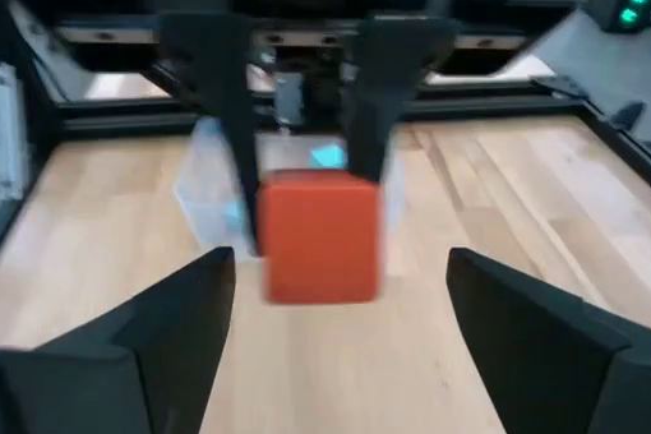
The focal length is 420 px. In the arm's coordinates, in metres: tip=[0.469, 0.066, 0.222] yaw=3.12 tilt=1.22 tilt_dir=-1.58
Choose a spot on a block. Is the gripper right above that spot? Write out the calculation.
Block: pixel (322, 238)
Where the gripper would land: (341, 273)
Error right in the image ≈ -0.005 m
Error up in the image ≈ 0.001 m
Image right, in the arm's axes = (cos(yaw), sin(yaw)) = (cos(3.12), sin(3.12)) = (-1.000, 0.022)
Image up, in the arm's axes = (-sin(yaw), cos(yaw)) = (-0.022, -1.000)
Move = error right × image right + error up × image up = -0.005 × (-1.000, 0.022) + 0.001 × (-0.022, -1.000) = (0.005, -0.001) m
New position = tip + move = (0.469, 0.066) + (0.005, -0.001) = (0.474, 0.065) m
Length of the move = √(0.005² + (-0.001)²) = 0.005 m
Lined up (within 0.02 m)? 0.005 < 0.02, so yes
